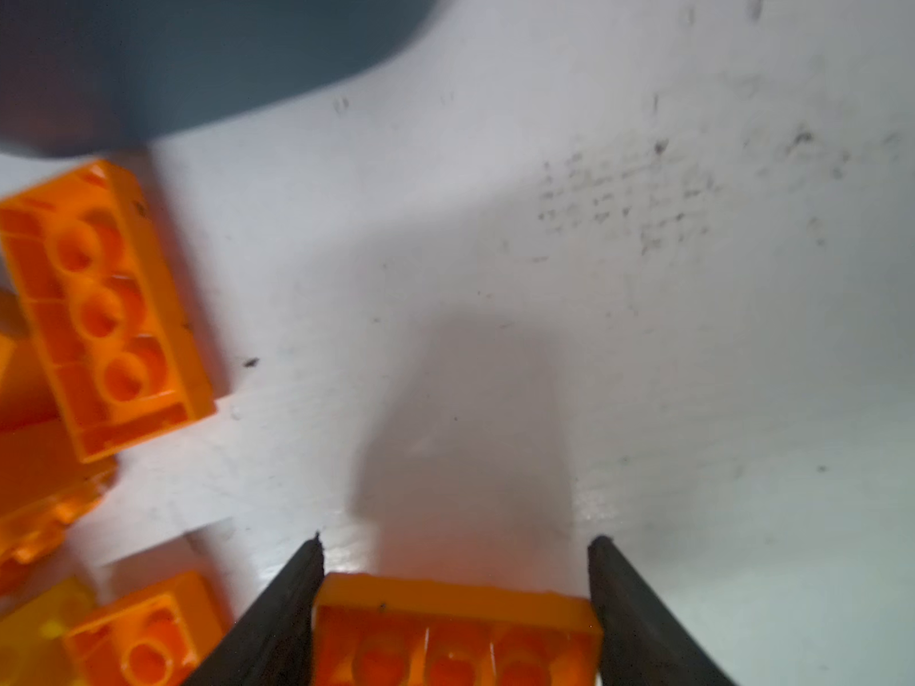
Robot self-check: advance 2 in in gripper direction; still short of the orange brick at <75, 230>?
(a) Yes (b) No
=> (b) No
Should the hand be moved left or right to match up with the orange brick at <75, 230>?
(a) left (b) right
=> (a) left
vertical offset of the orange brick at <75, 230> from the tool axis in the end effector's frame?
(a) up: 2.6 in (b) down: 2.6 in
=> (a) up: 2.6 in
